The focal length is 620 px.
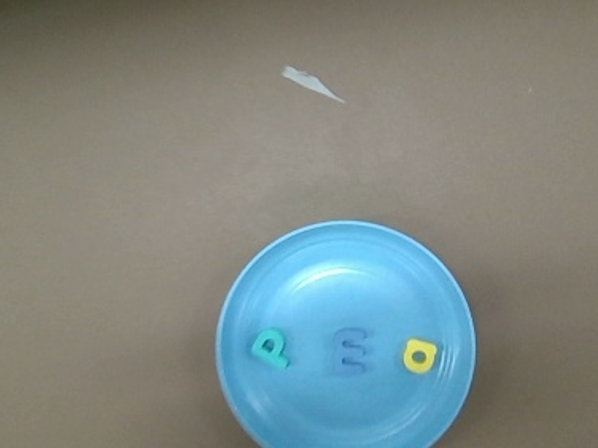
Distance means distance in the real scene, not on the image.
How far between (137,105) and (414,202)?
235 millimetres

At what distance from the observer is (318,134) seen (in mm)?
494

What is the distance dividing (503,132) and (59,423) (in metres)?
0.431

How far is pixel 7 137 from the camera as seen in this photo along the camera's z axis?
1.658 feet

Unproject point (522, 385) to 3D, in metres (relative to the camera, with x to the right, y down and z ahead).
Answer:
(0.179, 0.130, 0.486)

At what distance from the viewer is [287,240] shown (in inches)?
18.62

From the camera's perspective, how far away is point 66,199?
1.651 feet

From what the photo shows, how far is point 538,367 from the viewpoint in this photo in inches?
19.13

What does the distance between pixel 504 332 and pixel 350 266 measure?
0.135 metres

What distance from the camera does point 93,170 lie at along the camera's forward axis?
502 mm

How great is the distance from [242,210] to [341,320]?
11.8 centimetres

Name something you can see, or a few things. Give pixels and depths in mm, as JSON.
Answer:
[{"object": "blue plate", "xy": [344, 445], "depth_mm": 480}]

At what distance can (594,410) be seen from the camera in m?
0.484

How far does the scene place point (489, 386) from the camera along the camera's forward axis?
488 millimetres

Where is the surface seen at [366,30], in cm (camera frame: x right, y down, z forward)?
(5.4, -15.3, 49.2)
